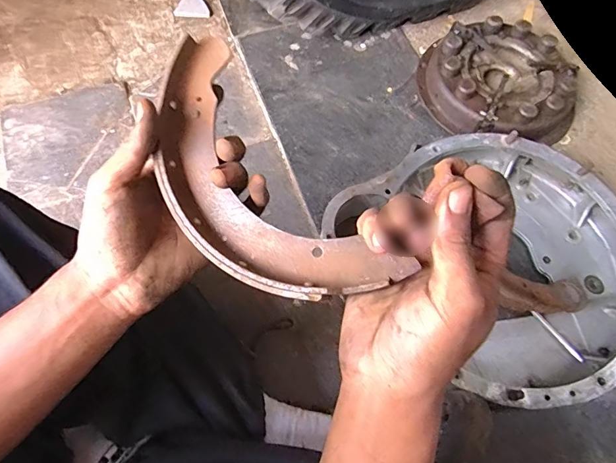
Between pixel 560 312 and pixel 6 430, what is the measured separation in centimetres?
58.4

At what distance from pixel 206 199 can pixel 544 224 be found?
509mm

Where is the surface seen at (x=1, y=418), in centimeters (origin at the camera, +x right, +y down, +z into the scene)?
(-20.4, 12.4, 28.2)

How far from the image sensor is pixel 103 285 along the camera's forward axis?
0.932 feet

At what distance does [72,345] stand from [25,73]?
25.65 inches

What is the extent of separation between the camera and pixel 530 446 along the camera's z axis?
1.628 feet

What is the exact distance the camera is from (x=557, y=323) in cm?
53.3

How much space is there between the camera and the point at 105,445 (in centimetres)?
39.3

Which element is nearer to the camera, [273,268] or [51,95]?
[273,268]

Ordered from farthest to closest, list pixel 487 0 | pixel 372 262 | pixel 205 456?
pixel 487 0
pixel 205 456
pixel 372 262

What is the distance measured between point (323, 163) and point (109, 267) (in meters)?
0.42

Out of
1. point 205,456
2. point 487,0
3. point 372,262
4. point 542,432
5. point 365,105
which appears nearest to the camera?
point 372,262

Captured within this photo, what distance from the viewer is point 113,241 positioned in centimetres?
27.6

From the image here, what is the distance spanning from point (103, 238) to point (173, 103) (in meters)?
0.11

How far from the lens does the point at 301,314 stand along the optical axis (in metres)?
0.55

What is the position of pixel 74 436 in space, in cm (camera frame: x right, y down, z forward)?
(-21.9, 19.2, 39.6)

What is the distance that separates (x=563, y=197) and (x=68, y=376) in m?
0.64

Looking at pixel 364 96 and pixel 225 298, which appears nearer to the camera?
pixel 225 298

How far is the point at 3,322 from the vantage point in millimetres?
291

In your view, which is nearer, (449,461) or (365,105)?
(449,461)

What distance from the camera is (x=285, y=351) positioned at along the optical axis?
21.68 inches

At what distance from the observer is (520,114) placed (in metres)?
0.63

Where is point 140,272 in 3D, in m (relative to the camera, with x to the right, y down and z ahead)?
(-0.115, 0.028, 0.289)
